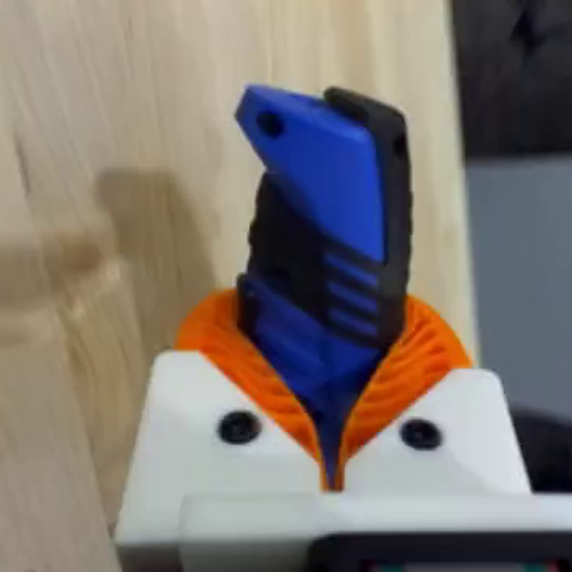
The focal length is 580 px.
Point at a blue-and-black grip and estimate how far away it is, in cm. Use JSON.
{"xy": [321, 239], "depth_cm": 14.7}
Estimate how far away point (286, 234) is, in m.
0.152
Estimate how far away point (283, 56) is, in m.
0.345
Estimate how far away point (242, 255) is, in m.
0.334
